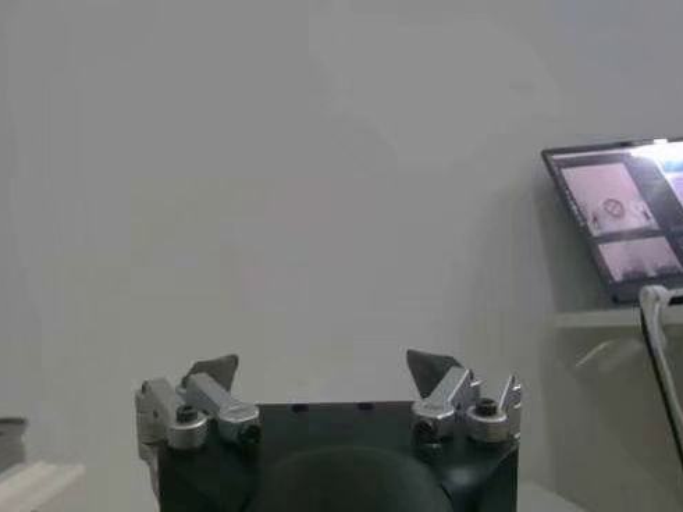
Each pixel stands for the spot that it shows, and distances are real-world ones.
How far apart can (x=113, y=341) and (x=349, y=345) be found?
0.299 meters

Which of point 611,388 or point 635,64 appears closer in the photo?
point 611,388

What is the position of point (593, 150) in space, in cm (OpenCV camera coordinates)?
(36.7, -15.4, 69.4)

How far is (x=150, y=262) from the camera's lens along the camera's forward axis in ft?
1.854

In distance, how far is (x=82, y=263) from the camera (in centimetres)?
55.0

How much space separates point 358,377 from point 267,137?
0.345m

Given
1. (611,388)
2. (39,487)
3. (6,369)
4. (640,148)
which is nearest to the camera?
(39,487)

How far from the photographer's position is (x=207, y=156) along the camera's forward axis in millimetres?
600

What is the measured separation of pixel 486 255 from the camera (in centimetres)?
67.1

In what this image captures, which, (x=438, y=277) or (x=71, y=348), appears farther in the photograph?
(x=438, y=277)

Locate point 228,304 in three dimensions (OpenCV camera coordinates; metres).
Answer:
(-0.145, 0.061, 0.578)

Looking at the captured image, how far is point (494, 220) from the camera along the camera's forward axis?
682mm

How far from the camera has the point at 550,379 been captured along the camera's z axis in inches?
26.19

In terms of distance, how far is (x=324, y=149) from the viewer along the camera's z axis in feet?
2.092

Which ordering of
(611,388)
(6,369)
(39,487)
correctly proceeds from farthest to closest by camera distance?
(611,388) → (6,369) → (39,487)

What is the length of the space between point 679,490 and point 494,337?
0.857 feet

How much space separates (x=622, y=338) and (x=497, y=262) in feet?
0.593

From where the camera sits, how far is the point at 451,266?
0.656m

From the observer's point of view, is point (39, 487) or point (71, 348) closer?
point (39, 487)

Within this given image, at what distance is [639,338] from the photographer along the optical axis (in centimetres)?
55.0

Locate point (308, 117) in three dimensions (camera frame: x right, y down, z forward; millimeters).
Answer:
(-48, -192, 638)

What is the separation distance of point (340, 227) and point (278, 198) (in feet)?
0.300

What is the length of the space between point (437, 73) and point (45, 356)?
2.158ft
